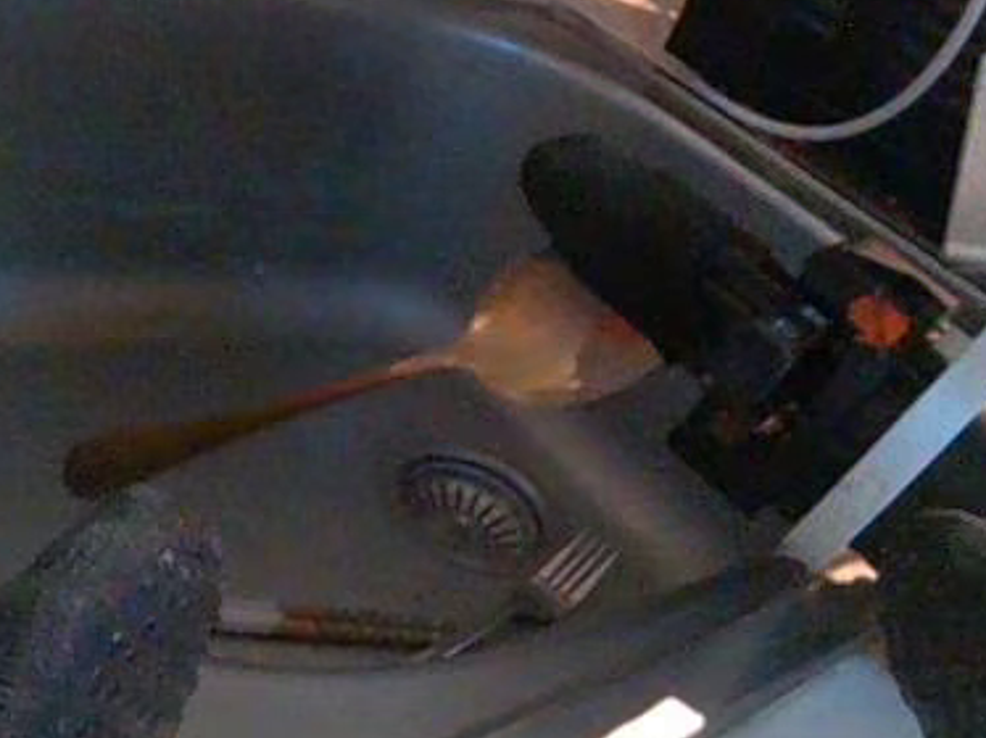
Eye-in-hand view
Would a 200 millimeters slot accommodate the drain widthwise?

Yes

What is the distance between the drain at (470, 504) and the fork at (581, 562), measured point to point?

My estimate is 67 millimeters.

